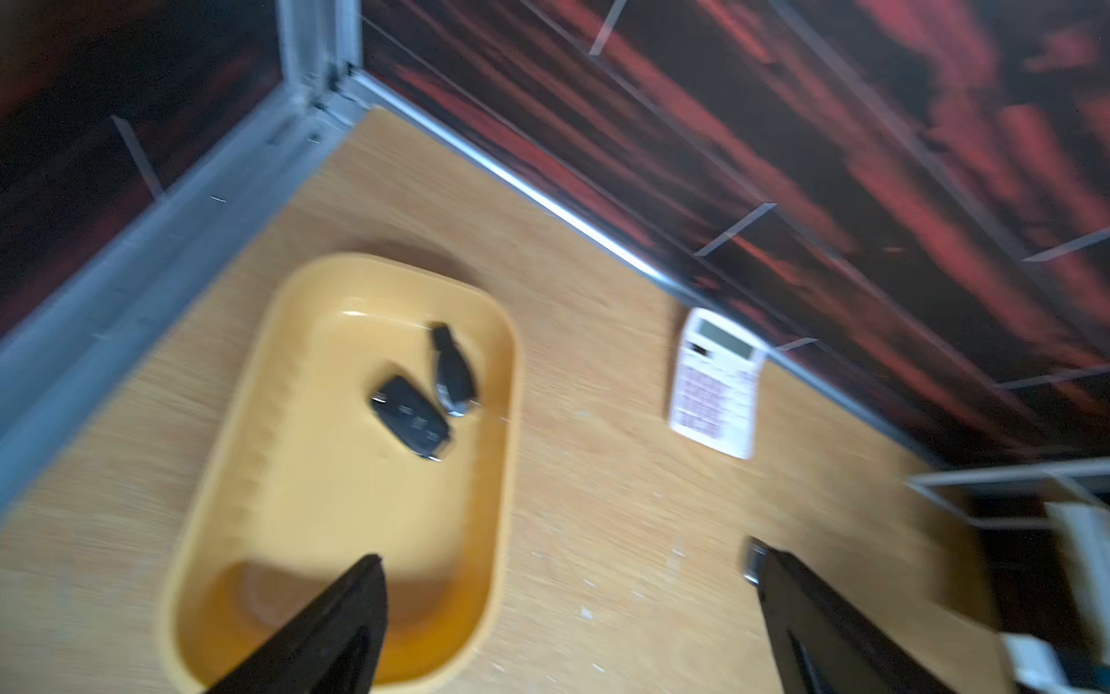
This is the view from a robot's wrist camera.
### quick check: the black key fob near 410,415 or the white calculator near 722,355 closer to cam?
The black key fob.

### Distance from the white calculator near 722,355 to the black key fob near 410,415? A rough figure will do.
0.37 metres.

